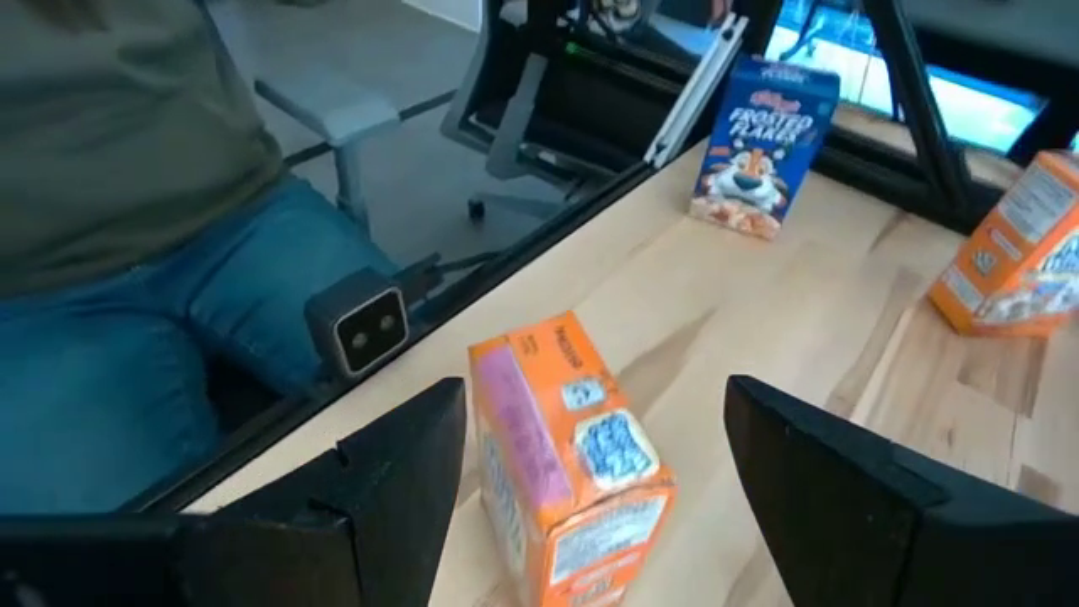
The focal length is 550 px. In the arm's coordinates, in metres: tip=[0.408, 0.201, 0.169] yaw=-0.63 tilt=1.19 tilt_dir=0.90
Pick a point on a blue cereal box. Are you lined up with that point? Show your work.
Blue cereal box: at (781, 98)
Where the gripper would land if lowered straight down: (566, 525)
Offset right in the picture ≈ 0.152 m
Offset up in the picture ≈ 0.300 m
Picture right, in the arm's axes = (cos(yaw), sin(yaw)) = (cos(-0.63), sin(-0.63)) = (0.808, -0.589)
Picture up, in the arm's axes = (-sin(yaw), cos(yaw)) = (0.589, 0.808)
Move = offset right × picture right + offset up × picture up = 0.152 × (0.808, -0.589) + 0.300 × (0.589, 0.808) = (0.300, 0.153) m
Target = tip + move = (0.408, 0.201) + (0.300, 0.153) = (0.708, 0.354) m
Length of the move = √(0.300² + 0.153²) = 0.337 m
Lined up (within 0.02 m)? 0.337 ≥ 0.02, so no
